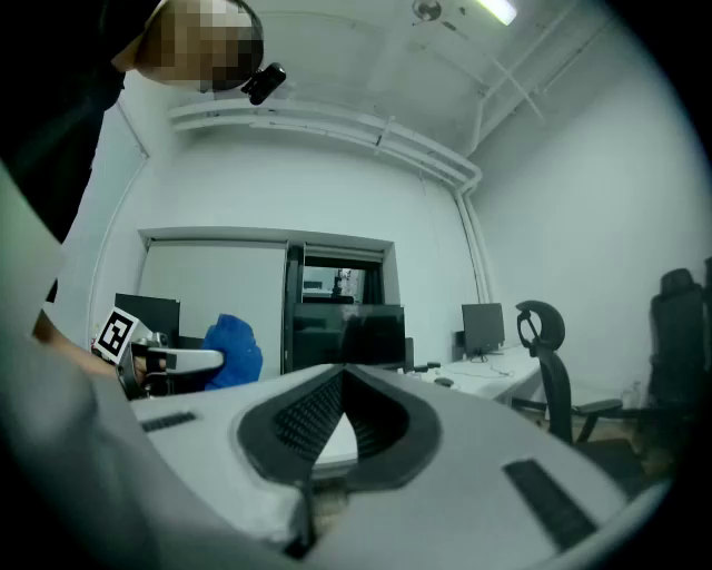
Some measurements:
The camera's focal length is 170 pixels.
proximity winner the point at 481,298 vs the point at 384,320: The point at 384,320.
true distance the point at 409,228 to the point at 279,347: 57.4 inches.
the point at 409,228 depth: 57.2 inches.
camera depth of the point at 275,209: 44.8 inches.
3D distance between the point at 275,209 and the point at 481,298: 83.9 inches.
